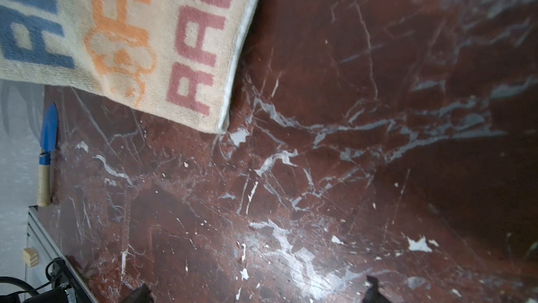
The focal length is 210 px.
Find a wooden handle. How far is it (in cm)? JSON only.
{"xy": [43, 168], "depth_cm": 45.3}
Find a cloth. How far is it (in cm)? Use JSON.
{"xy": [143, 45], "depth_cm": 18.3}
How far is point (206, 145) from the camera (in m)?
0.23
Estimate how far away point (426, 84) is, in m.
0.13
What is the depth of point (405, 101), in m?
0.14
